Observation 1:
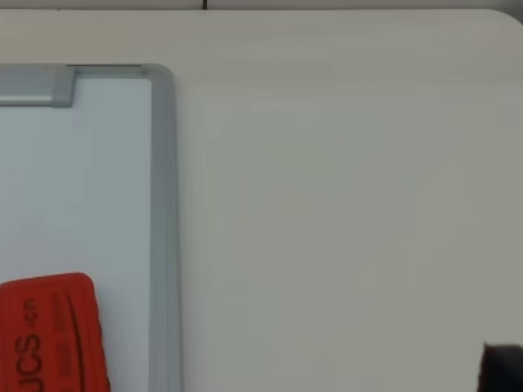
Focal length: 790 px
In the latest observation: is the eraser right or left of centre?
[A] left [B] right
[A] left
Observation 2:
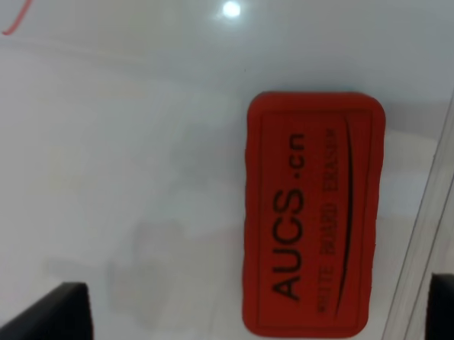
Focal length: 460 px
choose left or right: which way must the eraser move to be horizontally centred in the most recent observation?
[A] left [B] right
[A] left
